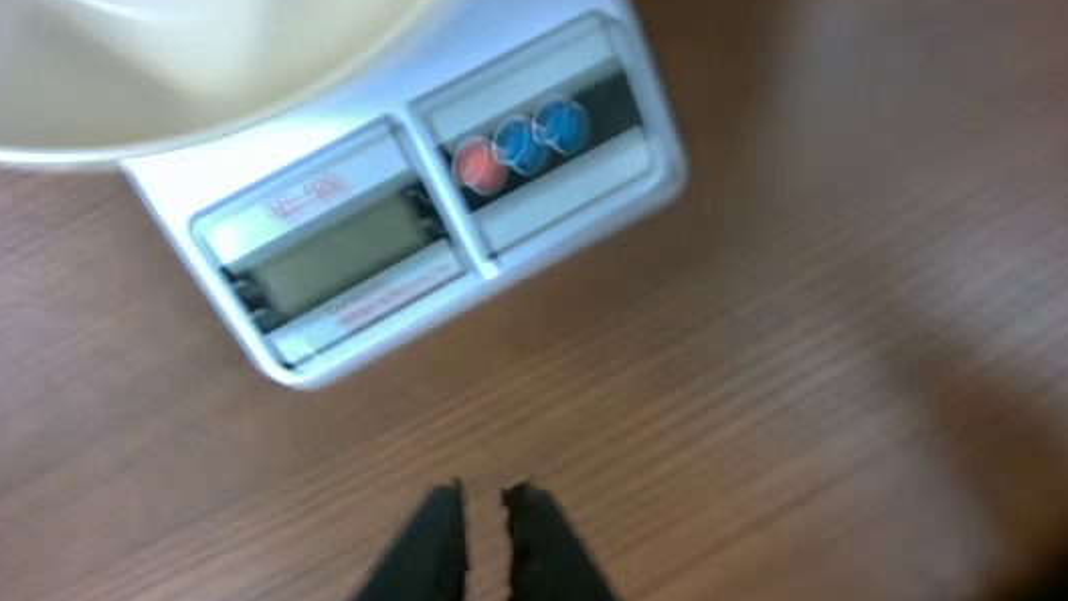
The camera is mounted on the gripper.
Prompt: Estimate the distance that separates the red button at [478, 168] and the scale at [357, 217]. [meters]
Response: 0.041 m

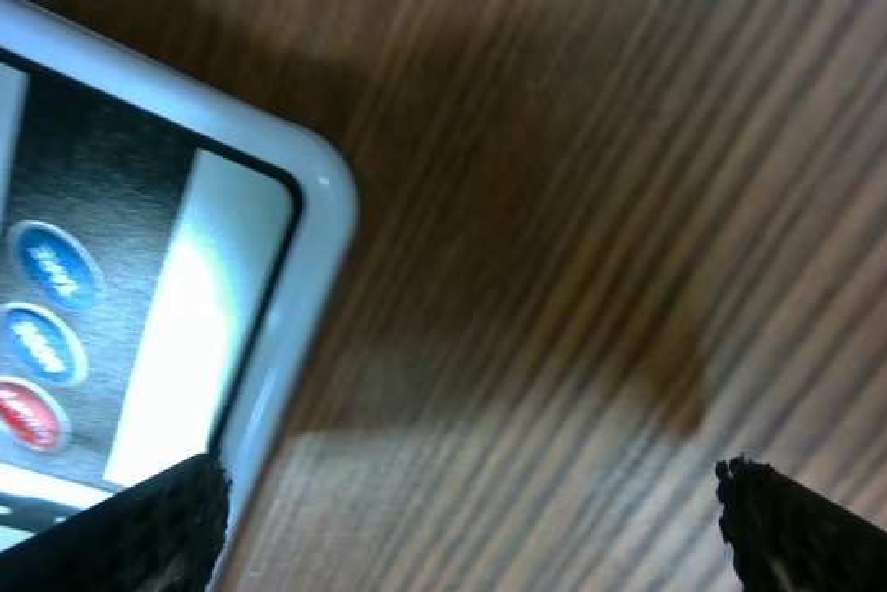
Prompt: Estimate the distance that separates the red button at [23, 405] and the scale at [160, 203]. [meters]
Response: 0.045 m

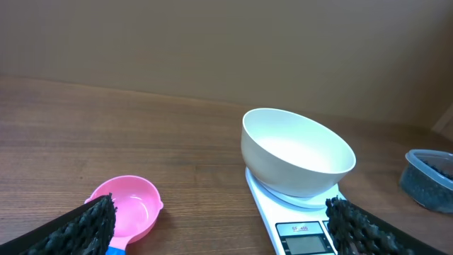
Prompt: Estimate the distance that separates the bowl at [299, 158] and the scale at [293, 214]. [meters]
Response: 0.121 m

